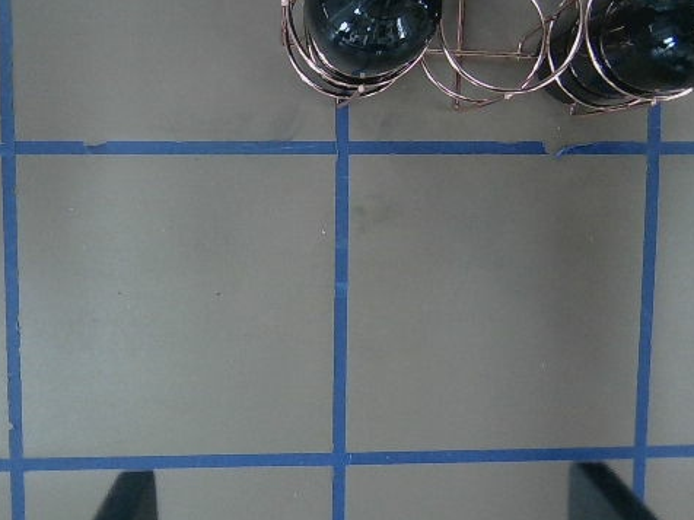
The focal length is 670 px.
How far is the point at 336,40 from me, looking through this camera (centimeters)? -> 33.0 cm
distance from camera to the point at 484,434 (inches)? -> 21.1 in
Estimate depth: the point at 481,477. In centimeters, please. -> 54.0 cm
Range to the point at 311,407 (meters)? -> 0.520 m
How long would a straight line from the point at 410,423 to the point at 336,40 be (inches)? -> 12.3 in
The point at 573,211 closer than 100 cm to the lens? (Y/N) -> Y
